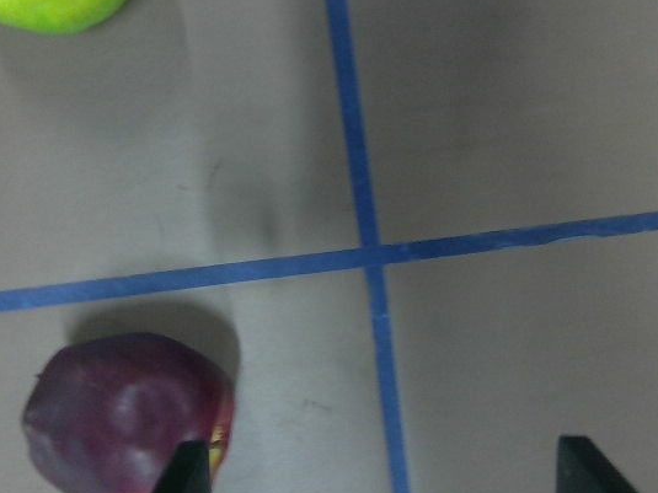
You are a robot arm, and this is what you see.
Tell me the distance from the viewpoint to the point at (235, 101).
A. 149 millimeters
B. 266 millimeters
B.
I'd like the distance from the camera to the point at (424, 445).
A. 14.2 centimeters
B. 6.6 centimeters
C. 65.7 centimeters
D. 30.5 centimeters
D.
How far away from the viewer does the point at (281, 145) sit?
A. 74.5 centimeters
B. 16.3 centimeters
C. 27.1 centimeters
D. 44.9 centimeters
C.
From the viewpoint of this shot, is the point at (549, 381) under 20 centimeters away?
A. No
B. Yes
A.
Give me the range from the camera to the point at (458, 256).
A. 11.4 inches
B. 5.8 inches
A.
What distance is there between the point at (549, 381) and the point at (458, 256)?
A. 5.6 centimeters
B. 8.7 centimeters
B.
